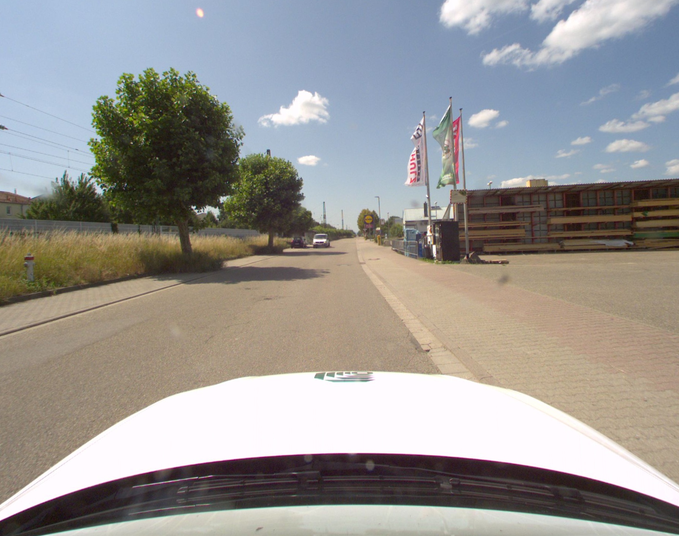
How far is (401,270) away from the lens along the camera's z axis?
15.1 metres

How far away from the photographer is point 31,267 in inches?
400

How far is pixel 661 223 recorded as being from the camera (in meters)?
30.7

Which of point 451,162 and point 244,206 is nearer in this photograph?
point 451,162

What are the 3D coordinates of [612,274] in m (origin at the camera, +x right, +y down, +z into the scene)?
(8.66, 0.17, 11.46)

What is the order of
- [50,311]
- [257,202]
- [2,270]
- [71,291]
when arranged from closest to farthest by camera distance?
1. [50,311]
2. [2,270]
3. [71,291]
4. [257,202]

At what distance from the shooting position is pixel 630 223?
32.0 metres

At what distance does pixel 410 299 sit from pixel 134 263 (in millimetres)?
11682

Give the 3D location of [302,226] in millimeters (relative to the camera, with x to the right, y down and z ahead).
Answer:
(-5240, -5757, 49470)

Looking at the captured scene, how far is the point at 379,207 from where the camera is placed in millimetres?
46723

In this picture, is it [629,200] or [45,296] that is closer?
[45,296]

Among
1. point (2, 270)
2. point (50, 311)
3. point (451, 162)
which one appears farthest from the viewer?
point (451, 162)

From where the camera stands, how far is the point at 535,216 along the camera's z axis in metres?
33.3

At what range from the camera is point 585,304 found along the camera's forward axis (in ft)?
22.4

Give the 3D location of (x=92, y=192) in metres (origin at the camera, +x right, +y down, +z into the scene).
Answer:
(-29.01, -8.84, 41.34)

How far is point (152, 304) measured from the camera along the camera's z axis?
8.74 metres

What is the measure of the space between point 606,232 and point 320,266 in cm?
2752

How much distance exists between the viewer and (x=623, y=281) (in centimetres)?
994

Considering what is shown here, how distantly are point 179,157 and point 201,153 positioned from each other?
1.24 m

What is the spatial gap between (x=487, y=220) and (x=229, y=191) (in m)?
24.8

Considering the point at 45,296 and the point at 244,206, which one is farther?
the point at 244,206

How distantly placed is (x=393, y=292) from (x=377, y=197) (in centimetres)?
3830

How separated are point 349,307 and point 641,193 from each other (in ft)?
120
